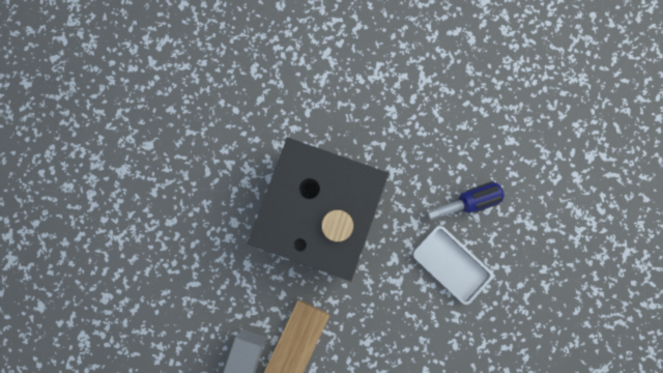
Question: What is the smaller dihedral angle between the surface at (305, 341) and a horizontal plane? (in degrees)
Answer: 0°

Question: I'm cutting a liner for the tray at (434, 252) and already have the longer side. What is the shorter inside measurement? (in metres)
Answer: 0.04 meters

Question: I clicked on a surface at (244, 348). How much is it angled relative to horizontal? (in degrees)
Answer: 1°

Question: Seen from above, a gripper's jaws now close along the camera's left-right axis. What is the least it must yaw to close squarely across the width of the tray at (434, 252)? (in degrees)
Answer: 46°

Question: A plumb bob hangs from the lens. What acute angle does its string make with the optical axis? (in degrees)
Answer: 5°

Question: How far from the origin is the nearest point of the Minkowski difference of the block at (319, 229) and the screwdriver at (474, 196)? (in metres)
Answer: 0.05 meters

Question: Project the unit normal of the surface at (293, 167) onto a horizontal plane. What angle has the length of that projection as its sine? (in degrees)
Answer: 0°

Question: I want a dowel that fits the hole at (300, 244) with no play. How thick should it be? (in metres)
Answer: 0.01 meters

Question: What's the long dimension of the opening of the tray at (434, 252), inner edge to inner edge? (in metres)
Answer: 0.07 meters

